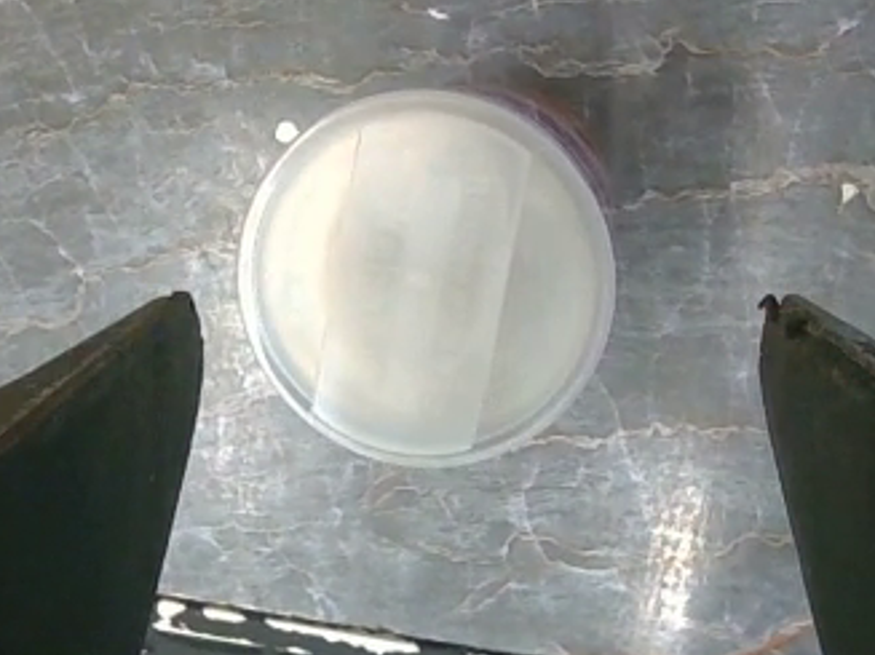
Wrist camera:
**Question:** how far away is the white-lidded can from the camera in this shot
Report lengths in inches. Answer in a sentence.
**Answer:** Its depth is about 7.0 inches.

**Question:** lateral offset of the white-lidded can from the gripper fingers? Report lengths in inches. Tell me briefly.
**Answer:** Maybe 0.3 inches left.

